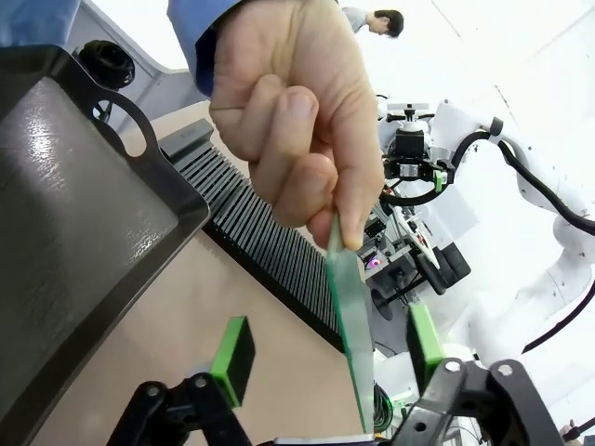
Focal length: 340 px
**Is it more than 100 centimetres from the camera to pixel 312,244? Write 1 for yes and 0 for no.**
0

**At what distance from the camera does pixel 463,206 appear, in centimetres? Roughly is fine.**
Depth: 213 centimetres.

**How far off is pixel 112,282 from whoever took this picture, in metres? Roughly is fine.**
It's about 0.24 metres away.

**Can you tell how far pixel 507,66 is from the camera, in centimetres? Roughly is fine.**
299 centimetres from the camera.

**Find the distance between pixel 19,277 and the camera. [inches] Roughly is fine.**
I'd say 7 inches.

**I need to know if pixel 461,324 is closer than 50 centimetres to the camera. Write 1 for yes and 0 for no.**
0

